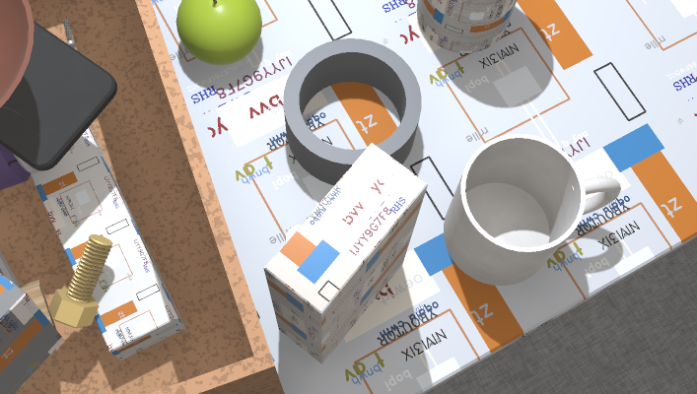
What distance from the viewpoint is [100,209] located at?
624 mm

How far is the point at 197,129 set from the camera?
0.69 metres

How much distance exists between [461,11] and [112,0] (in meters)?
0.27

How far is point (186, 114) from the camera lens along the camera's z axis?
0.45m

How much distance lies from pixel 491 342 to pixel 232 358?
0.18 meters

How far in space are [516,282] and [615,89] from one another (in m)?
0.18

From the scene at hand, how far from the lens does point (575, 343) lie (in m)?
1.47

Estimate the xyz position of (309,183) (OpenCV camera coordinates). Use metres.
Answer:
(-0.029, -0.010, 0.676)

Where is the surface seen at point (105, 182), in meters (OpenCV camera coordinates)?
(-0.166, -0.010, 0.630)

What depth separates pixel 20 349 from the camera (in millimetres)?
476

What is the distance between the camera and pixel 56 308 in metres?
0.58

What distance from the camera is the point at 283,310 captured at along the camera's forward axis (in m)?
0.55

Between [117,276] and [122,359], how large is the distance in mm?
60

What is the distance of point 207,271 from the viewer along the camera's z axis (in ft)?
2.13

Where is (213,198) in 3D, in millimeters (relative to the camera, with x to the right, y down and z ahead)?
(-65, 1, 438)

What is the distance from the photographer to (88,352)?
24.75 inches
